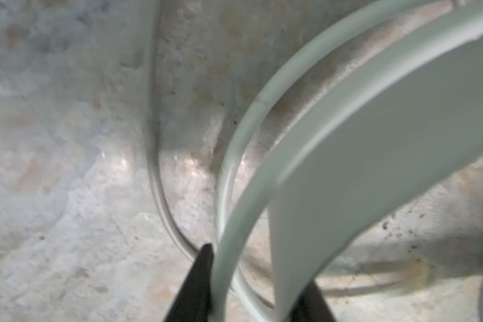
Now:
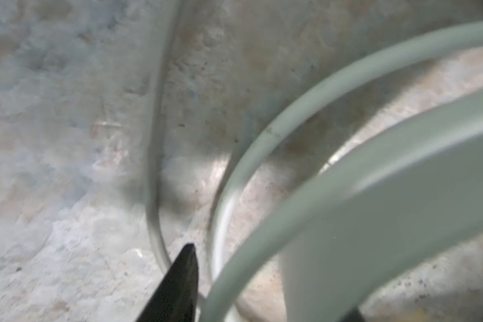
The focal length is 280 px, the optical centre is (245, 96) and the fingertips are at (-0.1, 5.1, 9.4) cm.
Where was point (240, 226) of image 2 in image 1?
[236, 185]
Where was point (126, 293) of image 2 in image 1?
[138, 257]
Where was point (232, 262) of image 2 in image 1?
[230, 223]
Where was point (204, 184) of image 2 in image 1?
[198, 147]
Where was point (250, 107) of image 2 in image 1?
[231, 71]
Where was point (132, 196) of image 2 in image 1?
[136, 162]
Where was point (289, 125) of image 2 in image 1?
[277, 91]
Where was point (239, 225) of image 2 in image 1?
[235, 185]
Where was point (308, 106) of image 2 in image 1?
[292, 72]
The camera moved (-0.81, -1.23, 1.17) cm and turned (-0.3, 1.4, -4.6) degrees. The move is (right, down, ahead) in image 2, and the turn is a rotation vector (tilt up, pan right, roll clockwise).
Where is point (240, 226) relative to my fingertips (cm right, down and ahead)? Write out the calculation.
Match in image 1: (236, 185)
Lens distortion: small
Corrected for the turn = (236, 185) rotated by (0.3, -1.4, 4.6) degrees = (222, 182)
Disparity in y = 182 - 226 = -44 px
Pixels from centre = 182 - 96 = 86 px
Depth = (focal length × move down - pixels from centre × move ahead) / disparity = (280 × (-1.23) - 86 × 1.17) / (-44) = (-344.4 - 100.62) / (-44) = -445.02 / (-44) = 10.1 cm
Right of the camera ≈ -0.1 cm
Down from the camera ≈ 4.4 cm
Offset = (right, down, depth) - fingertips = (-0.1, 4.4, 10.1) - (-0.1, 5.1, 9.4) = (0.0, -0.7, 0.7) cm
If I closed now, would that point be between the fingertips? maybe
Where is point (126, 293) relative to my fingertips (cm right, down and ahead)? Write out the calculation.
Match in image 1: (138, 257)
Lens distortion: small
Corrected for the turn = (138, 257) rotated by (0.3, -1.4, 4.6) degrees = (118, 247)
Disparity in y = 247 - 293 = -46 px
Pixels from centre = 247 - 96 = 151 px
Depth = (focal length × move down - pixels from centre × move ahead) / disparity = (280 × (-1.23) - 151 × 1.17) / (-46) = (-344.4 - 176.67) / (-46) = -521.07 / (-46) = 11.3 cm
Right of the camera ≈ -4.8 cm
Down from the camera ≈ 7.4 cm
Offset = (right, down, depth) - fingertips = (-4.8, 7.4, 11.3) - (-0.1, 5.1, 9.4) = (-4.7, 2.3, 1.9) cm
If I closed now, would that point be between the fingertips? no
